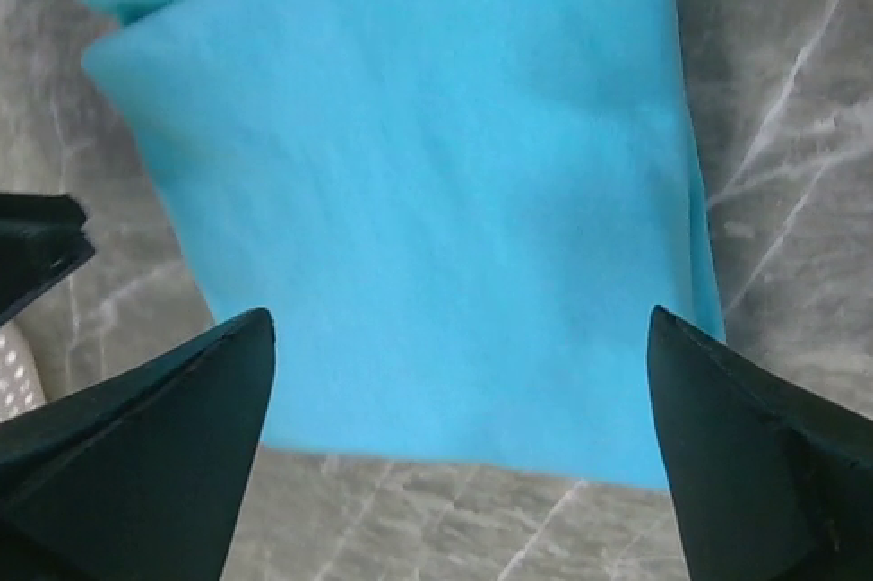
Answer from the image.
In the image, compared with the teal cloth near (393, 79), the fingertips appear lower.
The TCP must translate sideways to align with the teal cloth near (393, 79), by 22mm left.
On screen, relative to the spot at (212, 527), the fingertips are higher.
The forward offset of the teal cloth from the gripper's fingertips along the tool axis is 90mm.
